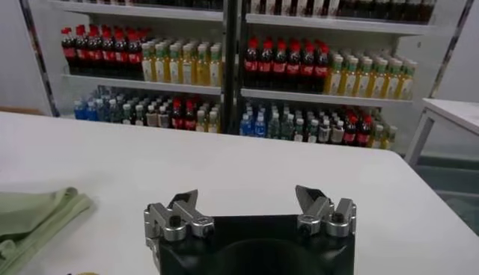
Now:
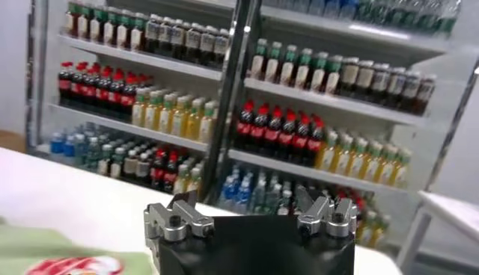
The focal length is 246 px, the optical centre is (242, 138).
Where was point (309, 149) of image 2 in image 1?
[317, 76]
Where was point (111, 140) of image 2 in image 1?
[127, 99]
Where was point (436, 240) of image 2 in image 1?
[440, 143]
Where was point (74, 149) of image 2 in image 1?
[97, 113]
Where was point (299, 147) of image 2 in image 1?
[306, 75]
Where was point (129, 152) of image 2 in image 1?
[148, 108]
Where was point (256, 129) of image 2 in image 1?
[263, 65]
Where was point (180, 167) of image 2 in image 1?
[198, 113]
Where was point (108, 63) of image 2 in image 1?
[103, 23]
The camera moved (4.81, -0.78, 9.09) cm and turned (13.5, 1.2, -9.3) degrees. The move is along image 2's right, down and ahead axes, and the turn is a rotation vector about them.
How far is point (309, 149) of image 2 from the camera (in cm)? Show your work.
Same point in image 1: (317, 76)
Lens distortion: small
Corrected for the turn = (317, 76) rotated by (-13.5, -1.2, 9.3) degrees = (314, 147)
Parallax in x = 314 − 309 = 5 px, too small to triangulate
Depth by eye ≈ 122.4 cm
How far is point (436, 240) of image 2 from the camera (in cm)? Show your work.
Same point in image 1: (440, 143)
Lens distortion: small
Corrected for the turn = (440, 143) rotated by (-13.5, -1.2, 9.3) degrees = (433, 235)
Parallax in y = 235 − 240 = -5 px, too small to triangulate
Depth by eye ≈ 183.7 cm
